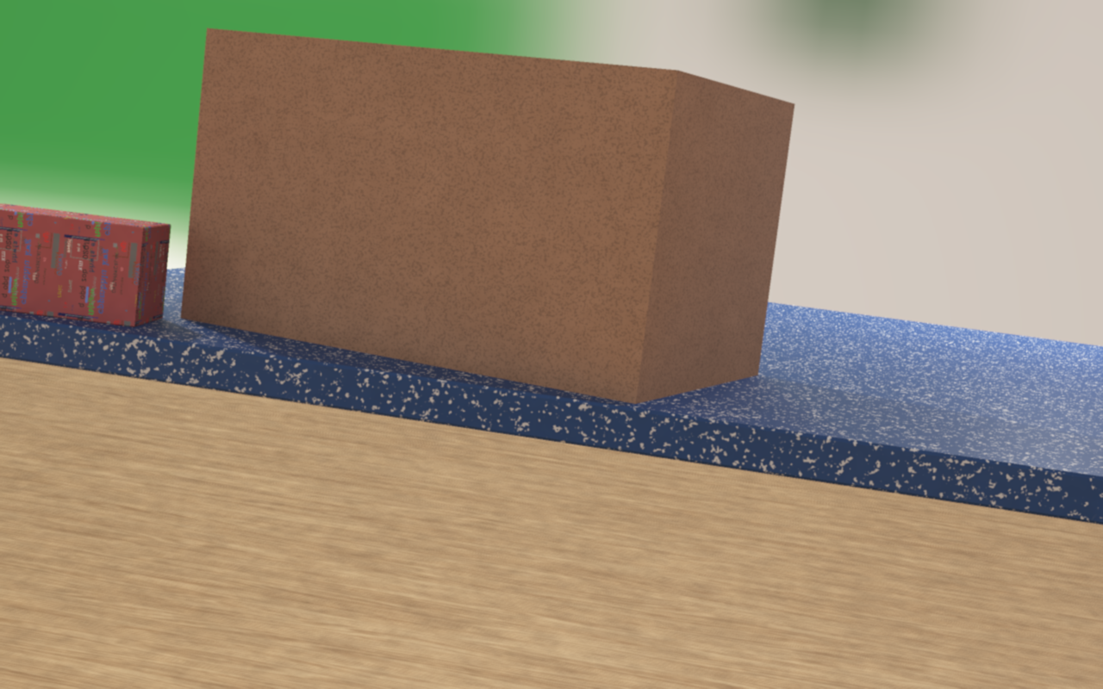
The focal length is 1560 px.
From where this photo was taken, how far away is the surface at x=352, y=454? Reply in plain English.
The z-distance from the camera to the surface at x=352, y=454 is 4.722 m.
Identify whichever of the surface at x=199, y=400 and the surface at x=262, y=254 lies farther from the camera. Reply in plain English.
Measured from the camera, the farther of the surface at x=199, y=400 and the surface at x=262, y=254 is the surface at x=199, y=400.
Depth to the surface at x=548, y=149, please. Reply in plain English.
The distance between the camera and the surface at x=548, y=149 comes out to 1.049 m.
Let me know the depth of the surface at x=457, y=255. Reply in plain English.
From where the picture was taken, the surface at x=457, y=255 is about 1.084 m away.
How much distance separates the camera from the surface at x=545, y=364? Reply in plain English.
From the lens, the surface at x=545, y=364 is about 1.059 m away.
Is the gap between the camera and the surface at x=496, y=164 smaller than 0.8 m?
No.
Based on this photo, what's the distance between the surface at x=262, y=254 and the surface at x=457, y=255? Reply in plain English.
The distance separating the surface at x=262, y=254 and the surface at x=457, y=255 is roughly 0.165 m.
